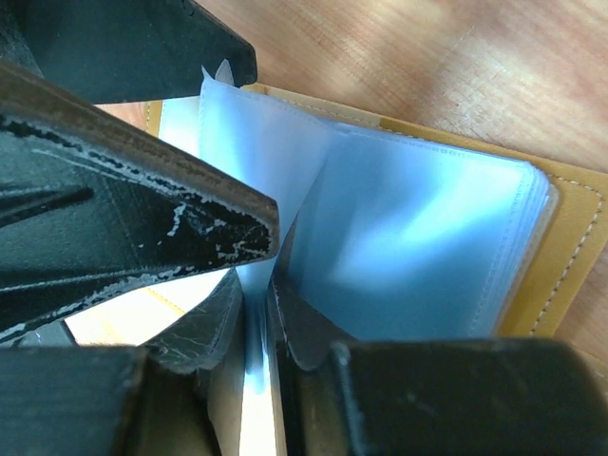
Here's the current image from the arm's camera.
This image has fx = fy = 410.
(1) is the camera less than 20 cm away from pixel 466,220
Return a boolean.
Solution: true
(2) how far away is pixel 568,157 from the camera in this shot
Solution: around 10.3 cm
(3) What's nearer the camera in this picture, pixel 496,107 or pixel 87,193?
Solution: pixel 87,193
(4) Estimate the distance between the camera and pixel 476,161.
Solution: around 10.7 cm
(5) What distance separates pixel 220,313 from the camera?
Solution: around 9.4 cm
(6) Pixel 594,62 is how far from the camera?
Solution: around 9.8 cm
(7) What distance separates pixel 594,62 from pixel 568,157?
Solution: around 2.1 cm
